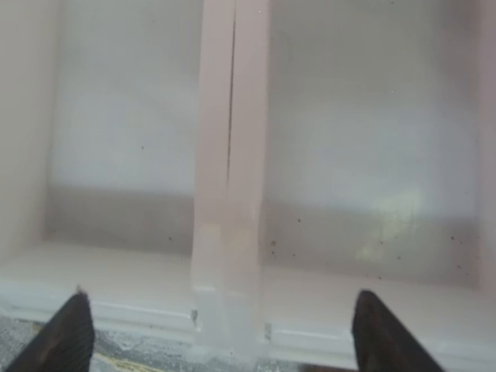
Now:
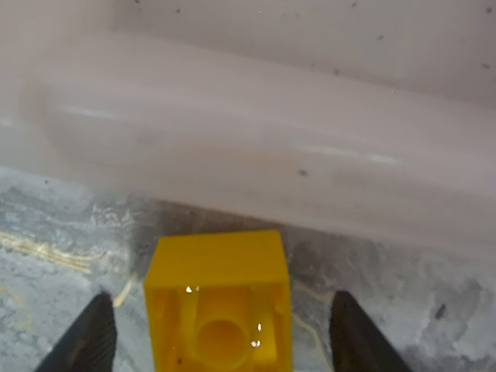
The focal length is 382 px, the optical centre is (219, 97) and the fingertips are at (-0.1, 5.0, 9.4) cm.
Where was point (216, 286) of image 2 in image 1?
out of view
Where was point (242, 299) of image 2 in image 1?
out of view
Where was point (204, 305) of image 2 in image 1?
out of view
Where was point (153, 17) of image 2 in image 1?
[283, 258]
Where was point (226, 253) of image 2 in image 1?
out of view
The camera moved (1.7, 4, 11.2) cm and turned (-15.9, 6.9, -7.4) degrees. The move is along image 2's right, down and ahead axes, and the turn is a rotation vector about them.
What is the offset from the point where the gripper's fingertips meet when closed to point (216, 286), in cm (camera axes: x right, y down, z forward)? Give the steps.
Match in image 1: out of view, so can't triangulate
Depth ≈ 8.4 cm
Right of the camera ≈ -0.1 cm
Down from the camera ≈ 3.9 cm
Offset = (right, down, depth) - fingertips = (-0.1, 3.9, 8.4) - (-0.1, 5.0, 9.4) = (0.0, -1.1, -1.0) cm
Between the fingers? maybe
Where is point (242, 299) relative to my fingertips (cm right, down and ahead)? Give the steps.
Match in image 1: out of view, so can't triangulate
Depth ≈ 8.5 cm
Right of the camera ≈ 0.5 cm
Down from the camera ≈ 4.2 cm
Offset = (right, down, depth) - fingertips = (0.5, 4.2, 8.5) - (-0.1, 5.0, 9.4) = (0.6, -0.8, -0.9) cm
Between the fingers? maybe
